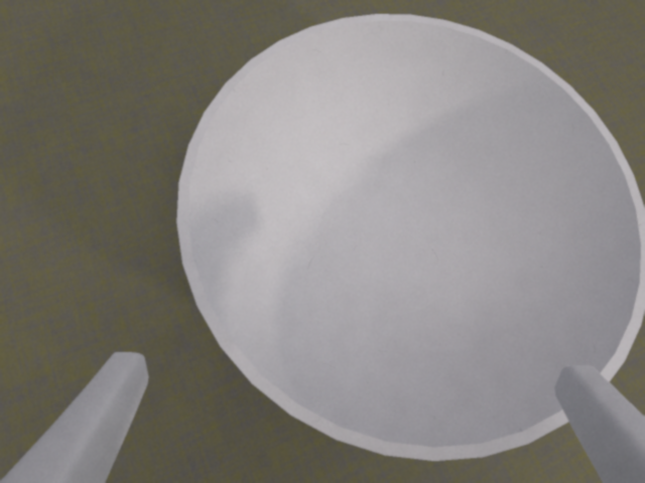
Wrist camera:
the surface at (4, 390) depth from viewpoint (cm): 14.3
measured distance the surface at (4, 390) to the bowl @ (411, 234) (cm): 15.6
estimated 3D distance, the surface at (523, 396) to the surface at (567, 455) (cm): 5.4
